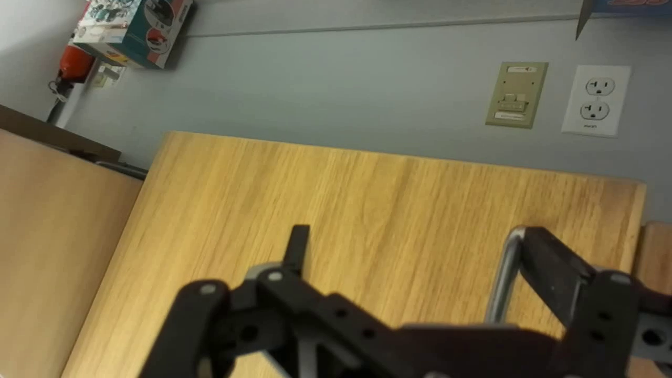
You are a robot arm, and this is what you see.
Input: Range to the plain angled panel @ (57, 247), in mm?
Output: 391 mm
Input: Hey, which is nearer the camera, the spot at (379, 170) or the spot at (140, 191)?
Output: The spot at (379, 170)
Input: Which has the larger depth value, the spot at (50, 323) or the spot at (650, 142)?
Output: The spot at (650, 142)
